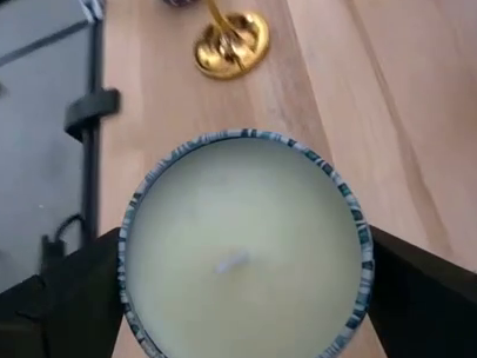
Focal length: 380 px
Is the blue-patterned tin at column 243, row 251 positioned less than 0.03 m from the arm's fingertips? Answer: yep
